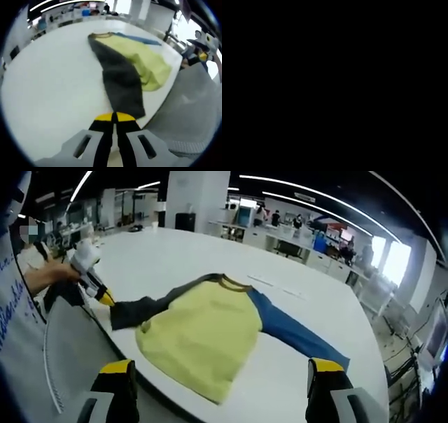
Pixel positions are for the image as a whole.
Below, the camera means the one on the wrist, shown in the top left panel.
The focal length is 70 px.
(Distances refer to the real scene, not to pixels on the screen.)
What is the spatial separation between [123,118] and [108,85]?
0.338 feet

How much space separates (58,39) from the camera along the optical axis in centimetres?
33.1

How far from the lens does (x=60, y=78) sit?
175 mm

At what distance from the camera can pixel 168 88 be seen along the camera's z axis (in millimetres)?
210

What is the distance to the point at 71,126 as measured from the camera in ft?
0.371

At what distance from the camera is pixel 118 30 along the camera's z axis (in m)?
0.513

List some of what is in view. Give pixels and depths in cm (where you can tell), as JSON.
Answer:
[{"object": "chair", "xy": [187, 114]}, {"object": "blue sleeve", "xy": [138, 37], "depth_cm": 46.7}, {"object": "shirt", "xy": [122, 76], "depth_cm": 18.6}, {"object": "grey sleeve", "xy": [121, 83], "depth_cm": 18.3}]

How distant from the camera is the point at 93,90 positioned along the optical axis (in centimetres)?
17.1

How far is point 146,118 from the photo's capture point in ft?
0.475

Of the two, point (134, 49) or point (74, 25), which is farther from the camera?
point (74, 25)

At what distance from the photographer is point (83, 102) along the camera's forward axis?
0.489ft

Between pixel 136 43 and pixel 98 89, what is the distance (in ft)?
1.157

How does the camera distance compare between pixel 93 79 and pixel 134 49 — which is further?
pixel 134 49

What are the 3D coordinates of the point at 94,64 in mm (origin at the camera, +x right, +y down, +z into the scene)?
(-60, -54, 224)

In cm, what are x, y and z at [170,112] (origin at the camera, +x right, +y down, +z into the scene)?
(18.3, 10.2, 16.9)

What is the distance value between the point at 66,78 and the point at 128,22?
291.2 cm

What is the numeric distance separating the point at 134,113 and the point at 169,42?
8.754ft

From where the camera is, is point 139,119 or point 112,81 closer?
point 139,119
